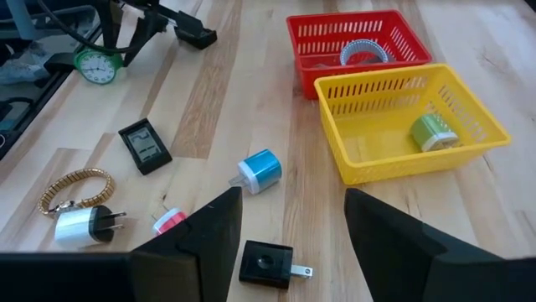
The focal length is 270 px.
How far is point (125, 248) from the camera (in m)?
0.24
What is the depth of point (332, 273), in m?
0.23
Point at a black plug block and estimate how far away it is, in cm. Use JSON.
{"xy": [267, 262], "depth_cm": 20.6}
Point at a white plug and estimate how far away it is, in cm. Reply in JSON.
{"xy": [82, 222], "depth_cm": 23.0}
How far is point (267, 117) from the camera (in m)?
0.33
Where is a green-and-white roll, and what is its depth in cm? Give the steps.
Position in the image: (434, 132)
Endpoints: (418, 144), (446, 124)
Size in the image = √((446 − 418)² + (144 − 124)²) = 34 px
Physical size ≈ 3.4 cm
Depth = focal length × physical size ÷ size in the image = 270 × 3.4 ÷ 34 = 27.0 cm
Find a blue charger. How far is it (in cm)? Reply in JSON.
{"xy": [260, 170], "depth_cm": 25.6}
